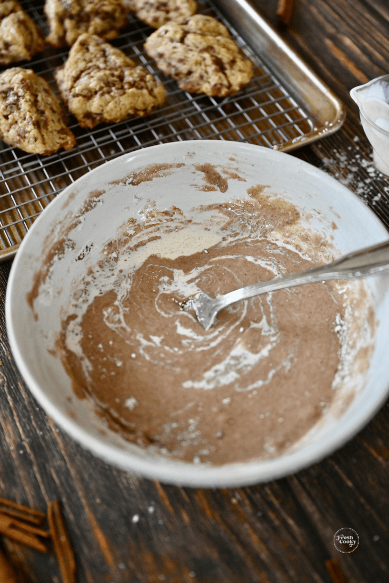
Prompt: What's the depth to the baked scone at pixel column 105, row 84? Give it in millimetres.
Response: Roughly 463 mm from the viewpoint.

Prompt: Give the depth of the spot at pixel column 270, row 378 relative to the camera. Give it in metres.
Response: 0.362 m or so.

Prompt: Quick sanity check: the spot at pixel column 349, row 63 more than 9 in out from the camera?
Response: Yes.

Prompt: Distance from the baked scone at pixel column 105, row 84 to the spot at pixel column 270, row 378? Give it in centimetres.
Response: Straight line: 25.9 cm.

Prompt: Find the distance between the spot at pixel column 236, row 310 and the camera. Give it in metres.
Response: Its depth is about 0.389 m.

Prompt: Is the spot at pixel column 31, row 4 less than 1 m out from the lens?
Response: Yes.

